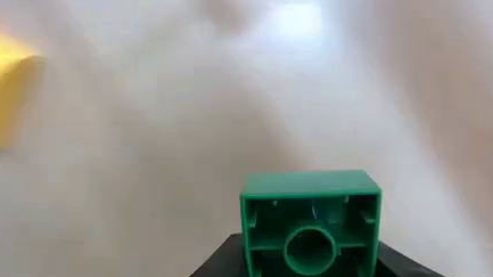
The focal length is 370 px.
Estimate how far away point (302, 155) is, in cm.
14.7
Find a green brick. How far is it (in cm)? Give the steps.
Location: (310, 211)
Opposite edges: (247, 267), (374, 267)
Apparent size = 374 - 247 = 127 px
Real size ~ 3.0 cm
Depth = focal length * real size / apparent size = 370 * 3.0 / 127 = 8.7 cm
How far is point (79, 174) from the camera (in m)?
0.144
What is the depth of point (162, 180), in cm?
14.6
